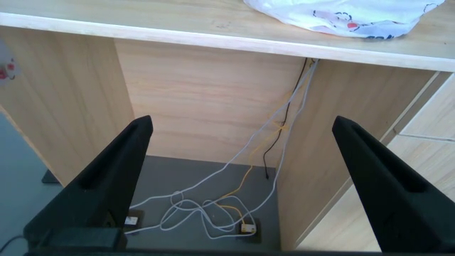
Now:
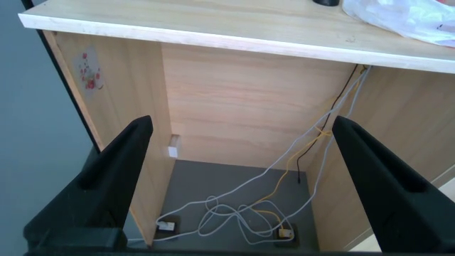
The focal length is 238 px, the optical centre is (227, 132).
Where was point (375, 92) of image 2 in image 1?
[321, 85]
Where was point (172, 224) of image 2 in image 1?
[135, 218]
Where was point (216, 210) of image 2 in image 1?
[180, 205]
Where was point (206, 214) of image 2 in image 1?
[170, 209]
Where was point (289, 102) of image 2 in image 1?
[247, 97]
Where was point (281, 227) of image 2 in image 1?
[243, 222]
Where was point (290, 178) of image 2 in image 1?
[256, 173]
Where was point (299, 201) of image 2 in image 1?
[265, 197]
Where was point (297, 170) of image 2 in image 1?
[264, 165]
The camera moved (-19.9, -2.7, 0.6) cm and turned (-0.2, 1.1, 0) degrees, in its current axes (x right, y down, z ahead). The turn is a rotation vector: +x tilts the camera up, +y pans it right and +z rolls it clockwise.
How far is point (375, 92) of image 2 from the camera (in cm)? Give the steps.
Match in image 1: (321, 85)
Lens distortion: small
Corrected for the turn = (321, 85) rotated by (0.2, -1.1, 0) degrees = (316, 84)
Disparity in x = 316 - 375 = -59 px
Pixels from centre = 316 - 227 = 89 px
Depth = (focal length * move right - pixels from centre * move ahead) / disparity = (238 * (-19.9) - 89 * 0.6) / (-59) = (-4736.2 - 53.4) / (-59) = -4789.6 / (-59) = 81.2 cm
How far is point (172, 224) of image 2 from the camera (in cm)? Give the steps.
Match in image 1: (135, 218)
Lens distortion: small
Corrected for the turn = (135, 218) rotated by (0.2, -1.1, 0) degrees = (130, 218)
Disparity in x = 130 - 172 = -42 px
Pixels from centre = 130 - 227 = -97 px
Depth = (focal length * move right - pixels from centre * move ahead) / disparity = (238 * (-19.9) - (-97) * 0.6) / (-42) = (-4736.2 - (-58.2)) / (-42) = -4678 / (-42) = 111.4 cm
